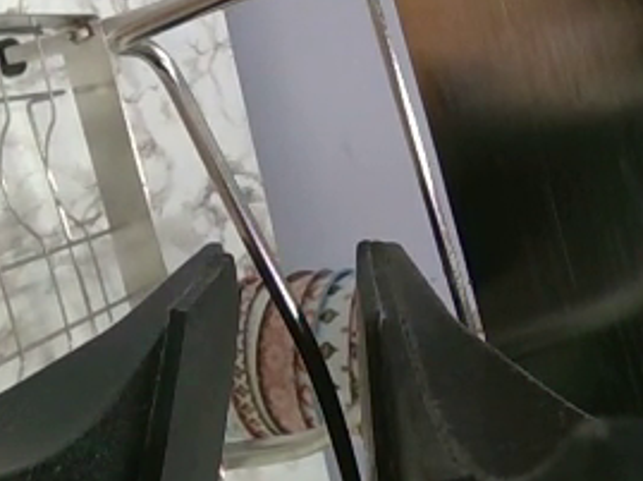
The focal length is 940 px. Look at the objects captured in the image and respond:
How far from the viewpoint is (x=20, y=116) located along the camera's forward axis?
0.563 m

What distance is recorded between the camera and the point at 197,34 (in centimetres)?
79.5

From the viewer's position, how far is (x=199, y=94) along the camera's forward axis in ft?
2.553

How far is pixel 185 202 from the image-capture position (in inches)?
28.63

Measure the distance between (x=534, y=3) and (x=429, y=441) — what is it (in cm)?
7.9

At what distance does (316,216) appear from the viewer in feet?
2.872

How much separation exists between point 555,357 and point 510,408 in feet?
0.193

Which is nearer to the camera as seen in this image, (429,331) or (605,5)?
(429,331)

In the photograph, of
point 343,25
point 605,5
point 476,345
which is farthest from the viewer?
point 343,25

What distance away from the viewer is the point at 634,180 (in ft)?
0.444

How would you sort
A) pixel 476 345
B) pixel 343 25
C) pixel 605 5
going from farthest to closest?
1. pixel 343 25
2. pixel 605 5
3. pixel 476 345

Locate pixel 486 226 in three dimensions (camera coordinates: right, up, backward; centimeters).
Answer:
(2.4, 0.2, -13.7)

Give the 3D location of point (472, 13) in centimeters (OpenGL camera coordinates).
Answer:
(2.2, 3.3, -13.4)

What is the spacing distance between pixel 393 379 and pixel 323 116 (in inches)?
30.78

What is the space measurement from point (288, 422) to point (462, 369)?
1.776 feet

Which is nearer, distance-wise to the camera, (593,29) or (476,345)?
(476,345)

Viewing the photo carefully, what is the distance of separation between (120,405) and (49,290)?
1.637 feet

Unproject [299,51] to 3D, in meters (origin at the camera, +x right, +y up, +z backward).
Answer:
(-0.020, 0.177, -0.867)

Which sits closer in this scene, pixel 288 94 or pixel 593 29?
pixel 593 29

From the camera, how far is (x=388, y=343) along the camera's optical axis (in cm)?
10.2

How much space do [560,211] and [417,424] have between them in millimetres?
65

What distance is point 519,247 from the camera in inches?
5.40

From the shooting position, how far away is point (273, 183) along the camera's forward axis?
0.885 m
